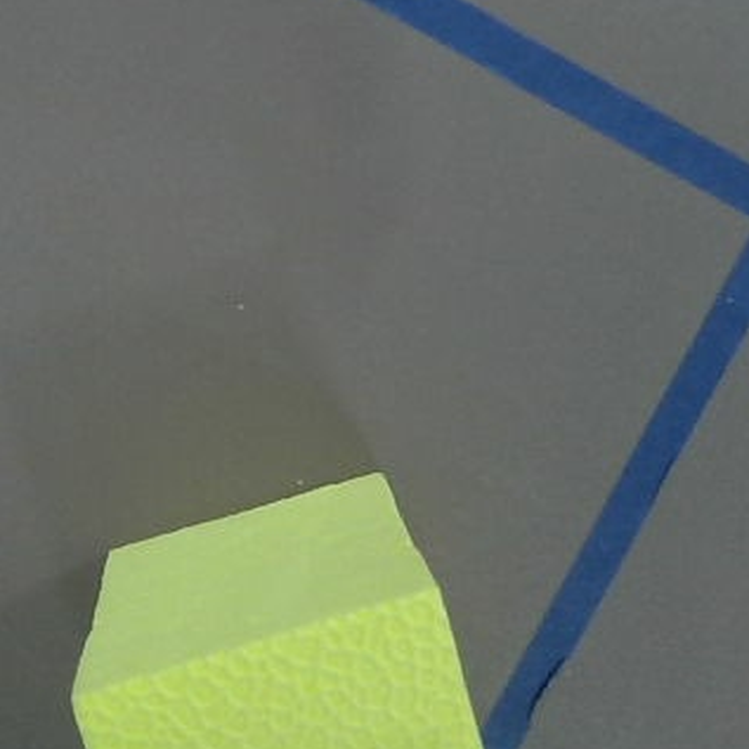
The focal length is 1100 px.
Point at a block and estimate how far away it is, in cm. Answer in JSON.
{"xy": [272, 691], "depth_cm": 16.6}
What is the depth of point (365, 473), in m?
0.23
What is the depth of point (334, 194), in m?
0.23
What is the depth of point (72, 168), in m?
0.22
